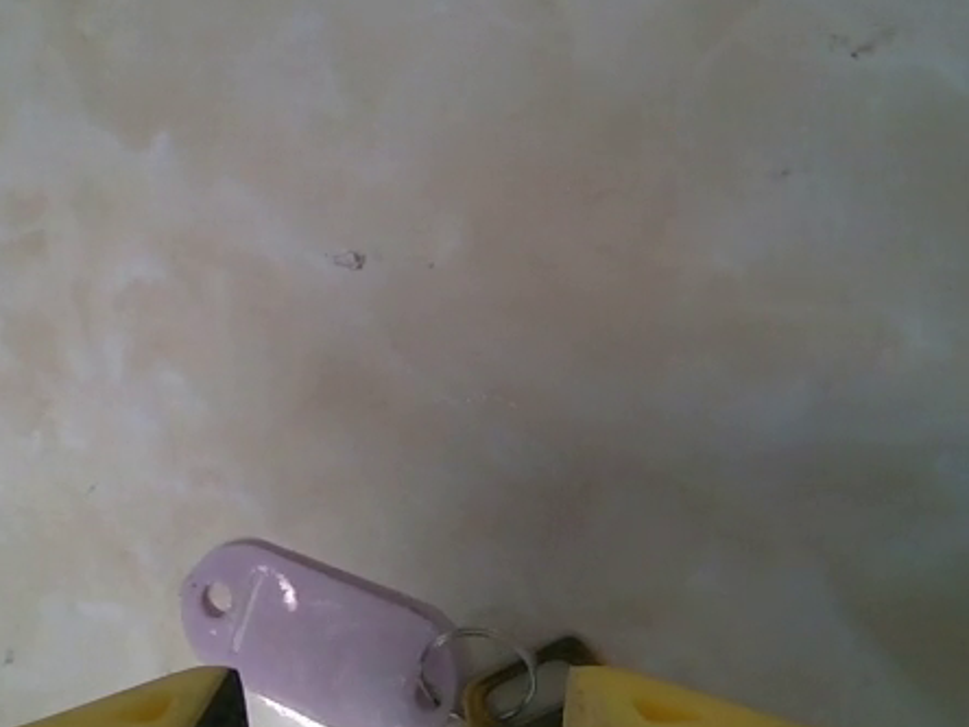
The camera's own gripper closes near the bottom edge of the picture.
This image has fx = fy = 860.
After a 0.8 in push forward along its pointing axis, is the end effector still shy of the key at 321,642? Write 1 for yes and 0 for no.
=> 1
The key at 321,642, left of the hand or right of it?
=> Measured against the claw, the key at 321,642 lies left.
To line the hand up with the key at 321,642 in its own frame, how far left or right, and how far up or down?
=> You'd move 0.5 in left and 1.0 in down.
